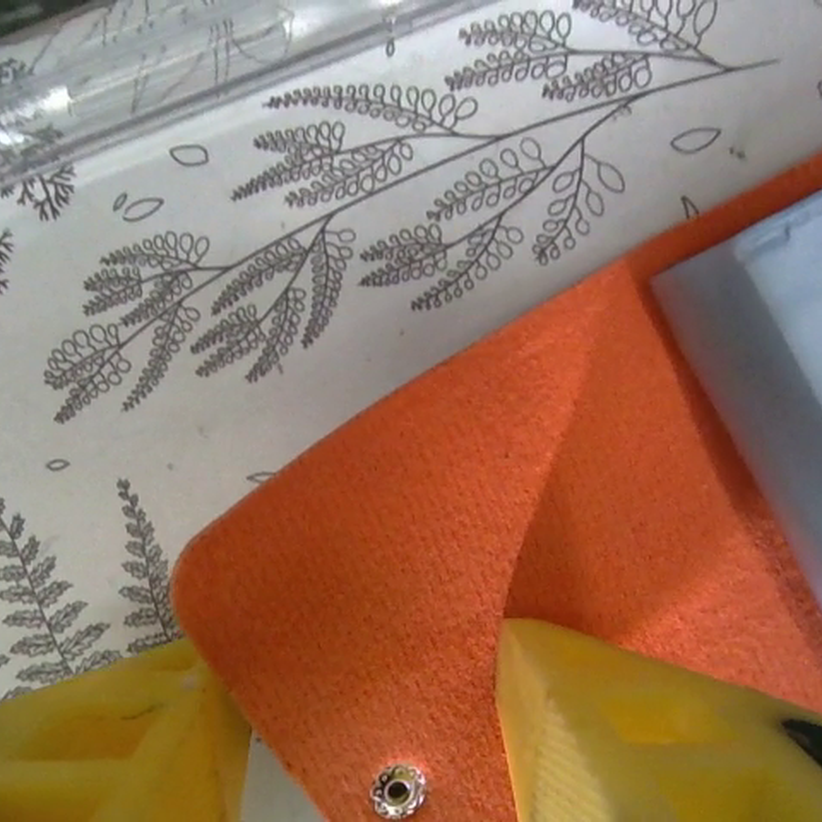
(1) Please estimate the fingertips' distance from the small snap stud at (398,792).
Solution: around 1.8 cm
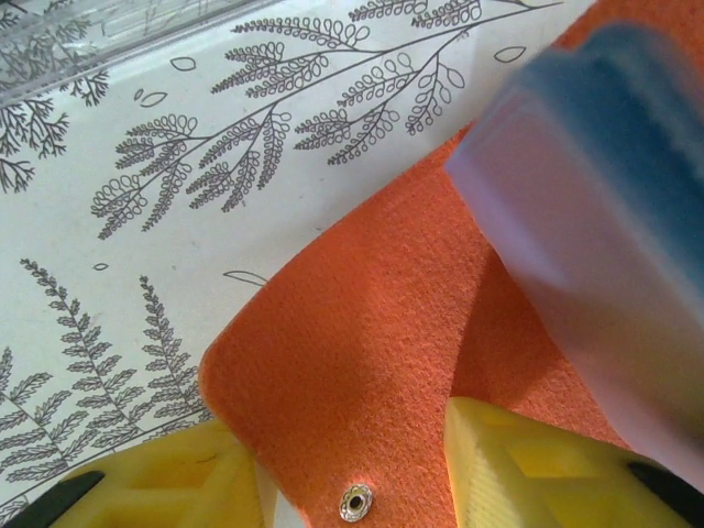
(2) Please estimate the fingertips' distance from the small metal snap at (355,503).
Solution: around 1.6 cm
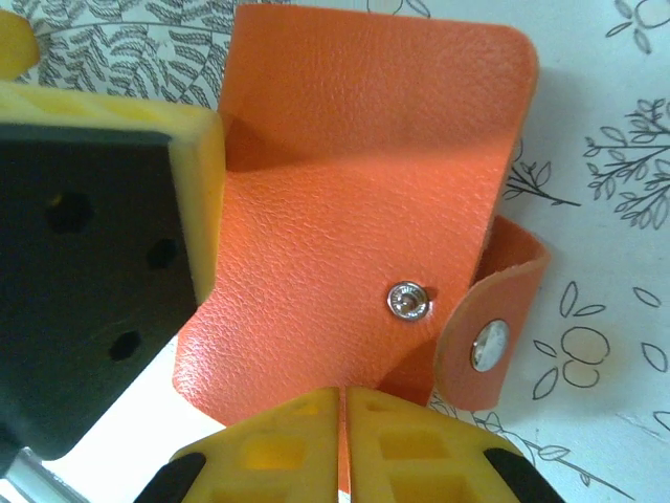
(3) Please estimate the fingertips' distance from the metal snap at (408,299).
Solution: around 3.1 cm
